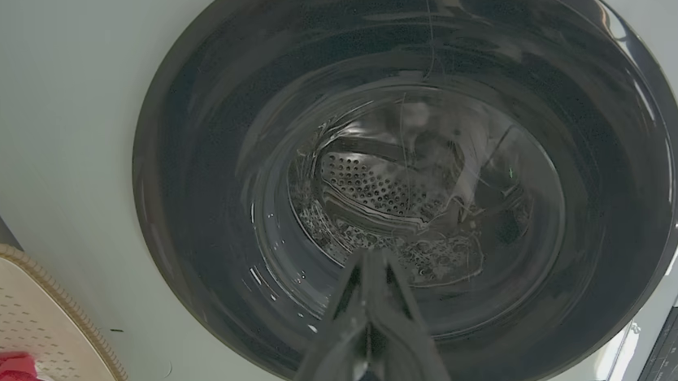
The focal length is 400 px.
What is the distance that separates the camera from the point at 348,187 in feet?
1.41

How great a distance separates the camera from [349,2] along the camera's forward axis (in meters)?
0.30

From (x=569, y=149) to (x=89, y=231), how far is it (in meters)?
0.52

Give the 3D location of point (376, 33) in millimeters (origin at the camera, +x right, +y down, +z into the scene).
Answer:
(28, -115, 308)

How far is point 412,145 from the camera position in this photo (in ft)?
1.28

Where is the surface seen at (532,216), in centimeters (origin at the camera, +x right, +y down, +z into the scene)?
(19.1, 2.5, 38.1)

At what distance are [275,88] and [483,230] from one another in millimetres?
252

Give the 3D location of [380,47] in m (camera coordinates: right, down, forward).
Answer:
(0.032, -0.107, 0.315)

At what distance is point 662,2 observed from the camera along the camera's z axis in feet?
0.88

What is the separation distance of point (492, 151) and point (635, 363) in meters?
0.35

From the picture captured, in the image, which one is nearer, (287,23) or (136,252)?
(287,23)

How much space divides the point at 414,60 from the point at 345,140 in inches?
4.15

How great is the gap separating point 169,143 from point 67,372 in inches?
12.14

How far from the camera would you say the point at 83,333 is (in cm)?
44.0

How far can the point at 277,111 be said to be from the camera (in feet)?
1.18

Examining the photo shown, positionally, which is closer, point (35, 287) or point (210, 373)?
point (35, 287)

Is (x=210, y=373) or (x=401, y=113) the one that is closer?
(x=401, y=113)

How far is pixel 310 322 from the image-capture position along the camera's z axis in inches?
18.02

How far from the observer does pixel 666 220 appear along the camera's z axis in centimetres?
31.1

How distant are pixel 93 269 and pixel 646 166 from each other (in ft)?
1.98

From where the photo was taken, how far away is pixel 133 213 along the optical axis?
1.473 ft
